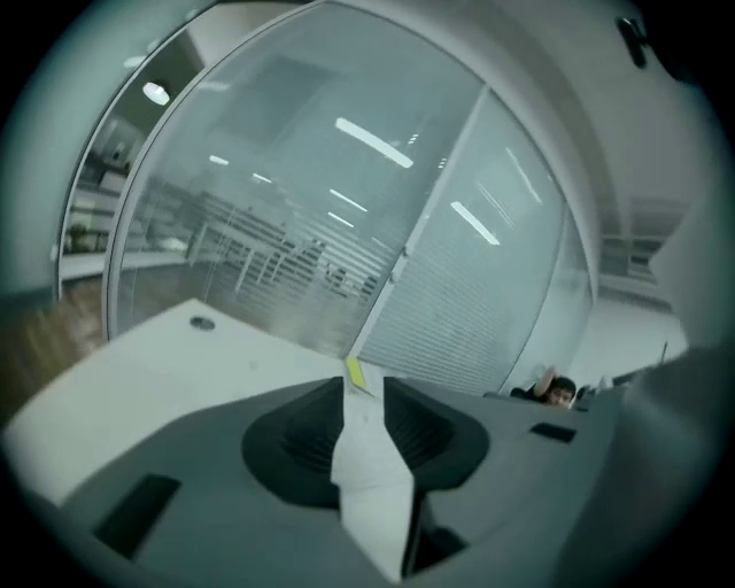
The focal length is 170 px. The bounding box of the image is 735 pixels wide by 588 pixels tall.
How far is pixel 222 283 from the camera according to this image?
409 millimetres

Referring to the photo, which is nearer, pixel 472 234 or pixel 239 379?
pixel 239 379

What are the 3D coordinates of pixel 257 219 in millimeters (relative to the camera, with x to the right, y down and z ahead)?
(-300, -202, 406)

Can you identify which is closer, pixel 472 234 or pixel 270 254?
pixel 270 254

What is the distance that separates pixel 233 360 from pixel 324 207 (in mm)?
438

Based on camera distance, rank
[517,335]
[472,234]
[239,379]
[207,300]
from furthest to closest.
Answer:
[517,335] → [472,234] → [207,300] → [239,379]

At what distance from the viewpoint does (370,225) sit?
486 mm

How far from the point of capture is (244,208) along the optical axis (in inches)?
15.27

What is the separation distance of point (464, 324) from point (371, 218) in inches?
21.70

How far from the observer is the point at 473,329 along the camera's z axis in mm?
678

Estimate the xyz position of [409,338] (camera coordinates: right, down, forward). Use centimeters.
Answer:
(15.1, 16.1, 60.3)

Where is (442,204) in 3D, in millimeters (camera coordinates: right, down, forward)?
(257, -304, 527)

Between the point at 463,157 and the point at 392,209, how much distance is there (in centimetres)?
39.2

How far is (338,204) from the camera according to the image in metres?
0.451

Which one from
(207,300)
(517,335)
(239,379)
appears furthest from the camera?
(517,335)

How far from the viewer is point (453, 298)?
24.21 inches

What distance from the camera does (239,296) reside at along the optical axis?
0.431 metres

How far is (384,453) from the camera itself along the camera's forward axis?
260mm

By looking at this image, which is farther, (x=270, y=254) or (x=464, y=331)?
(x=464, y=331)

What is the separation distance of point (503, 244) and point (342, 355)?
0.804 metres

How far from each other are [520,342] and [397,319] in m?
0.889

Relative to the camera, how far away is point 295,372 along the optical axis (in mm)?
376

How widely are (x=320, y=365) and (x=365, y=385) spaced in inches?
5.36
